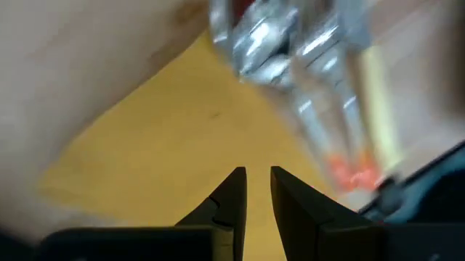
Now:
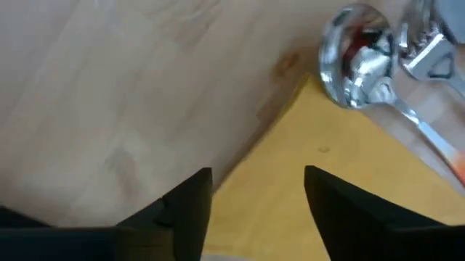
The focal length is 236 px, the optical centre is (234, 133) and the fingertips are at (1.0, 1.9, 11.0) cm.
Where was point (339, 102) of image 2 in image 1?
[229, 64]
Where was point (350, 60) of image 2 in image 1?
[240, 18]
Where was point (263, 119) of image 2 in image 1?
[155, 65]
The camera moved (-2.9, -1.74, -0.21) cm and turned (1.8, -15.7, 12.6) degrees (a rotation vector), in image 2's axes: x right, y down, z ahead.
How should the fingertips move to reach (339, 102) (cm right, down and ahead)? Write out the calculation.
In image 1: (229, 64)
Lens distortion: small
With the camera's turn undone = (229, 64) rotated by (-1.8, 15.7, -12.6) degrees = (280, 66)
Disparity in x = 280 - 339 = -59 px
Pixels from centre = 280 - 234 = 46 px
Depth = (focal length · move right - pixels from centre · move ahead) / disparity = (236 · (-2.9) - 46 · (-0.21)) / (-59) = (-684.4 - (-9.66)) / (-59) = -674.74 / (-59) = 11.4 cm
Right of the camera = (x - centre x) · depth / focal length = (339 - 234) · 11.4 / 236 = 5.1 cm
Down from the camera = (y - centre y) · depth / focal length = (102 - 133) · 11.4 / 236 = -1.5 cm
Offset = (right, down, depth) - fingertips = (5.1, -1.5, 11.4) - (1.0, 1.9, 11.0) = (4.1, -3.4, 0.4) cm
Would the fingertips close on that exact spot? no
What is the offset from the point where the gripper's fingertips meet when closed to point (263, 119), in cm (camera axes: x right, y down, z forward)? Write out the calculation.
In image 1: (155, 65)
Lens distortion: small
With the camera's turn undone = (155, 65) rotated by (-1.8, 15.7, -12.6) degrees = (211, 87)
Disparity in x = 211 - 263 = -52 px
Pixels from centre = 211 - 234 = -23 px
Depth = (focal length · move right - pixels from centre · move ahead) / disparity = (236 · (-2.9) - (-23) · (-0.21)) / (-52) = (-684.4 - 4.83) / (-52) = -689.23 / (-52) = 13.3 cm
Right of the camera = (x - centre x) · depth / focal length = (263 - 234) · 13.3 / 236 = 1.6 cm
Down from the camera = (y - centre y) · depth / focal length = (119 - 133) · 13.3 / 236 = -0.8 cm
Offset = (right, down, depth) - fingertips = (1.6, -0.8, 13.3) - (1.0, 1.9, 11.0) = (0.6, -2.7, 2.3) cm
Would the fingertips close on that exact spot? no
